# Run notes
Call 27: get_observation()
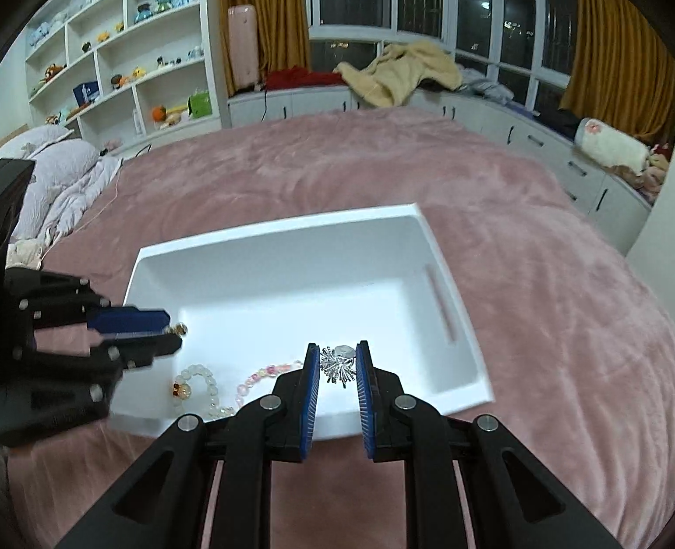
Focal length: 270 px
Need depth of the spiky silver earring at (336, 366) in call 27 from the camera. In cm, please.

11.3 cm

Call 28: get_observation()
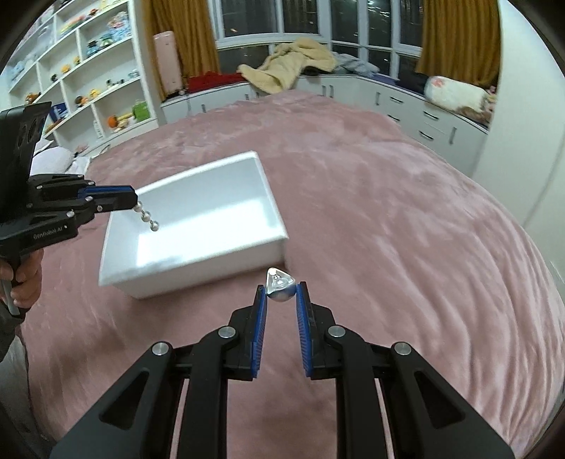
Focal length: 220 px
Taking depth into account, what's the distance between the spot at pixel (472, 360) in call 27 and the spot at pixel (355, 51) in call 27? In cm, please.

229.0 cm

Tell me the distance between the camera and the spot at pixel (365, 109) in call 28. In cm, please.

64.2 cm

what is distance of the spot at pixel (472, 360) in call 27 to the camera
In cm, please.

16.2 cm

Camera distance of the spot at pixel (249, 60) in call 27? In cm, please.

116.2 cm

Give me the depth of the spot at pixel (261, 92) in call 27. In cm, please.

125.0 cm

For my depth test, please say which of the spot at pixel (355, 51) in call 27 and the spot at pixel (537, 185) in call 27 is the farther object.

The spot at pixel (355, 51) in call 27

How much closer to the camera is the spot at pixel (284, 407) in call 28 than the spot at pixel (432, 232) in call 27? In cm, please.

17.3 cm

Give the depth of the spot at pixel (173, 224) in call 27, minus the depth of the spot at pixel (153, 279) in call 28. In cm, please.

11.8 cm

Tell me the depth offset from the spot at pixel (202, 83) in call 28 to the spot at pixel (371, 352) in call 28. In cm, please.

-126.5 cm

